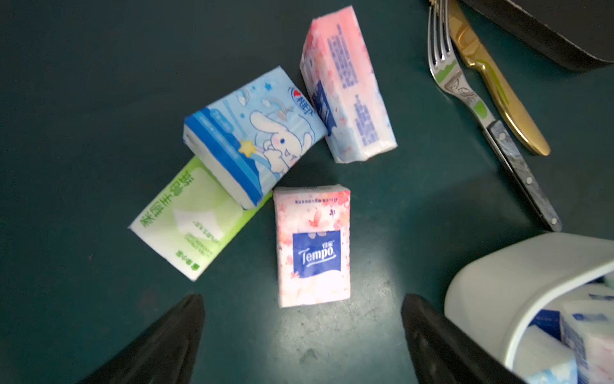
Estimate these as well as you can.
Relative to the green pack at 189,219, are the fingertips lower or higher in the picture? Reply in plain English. The fingertips are lower in the picture.
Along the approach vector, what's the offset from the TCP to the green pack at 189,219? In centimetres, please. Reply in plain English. The along-axis distance from the fingertips to the green pack at 189,219 works out to 4.7 centimetres.
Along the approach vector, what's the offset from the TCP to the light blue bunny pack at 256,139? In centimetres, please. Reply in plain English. The along-axis distance from the fingertips to the light blue bunny pack at 256,139 works out to 5.3 centimetres.
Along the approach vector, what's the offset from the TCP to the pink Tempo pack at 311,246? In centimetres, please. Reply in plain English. The along-axis distance from the fingertips to the pink Tempo pack at 311,246 works out to 3.7 centimetres.
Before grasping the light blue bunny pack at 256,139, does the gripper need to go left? Yes
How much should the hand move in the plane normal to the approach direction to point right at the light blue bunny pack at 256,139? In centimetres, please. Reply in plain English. In the gripper frame, pointing the fingers straight at the light blue bunny pack at 256,139 calls for a shift of 2.6 centimetres left and 5.7 centimetres up.
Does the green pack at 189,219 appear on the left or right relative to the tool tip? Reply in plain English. In the photo, the green pack at 189,219 is found to the left of the gripper.
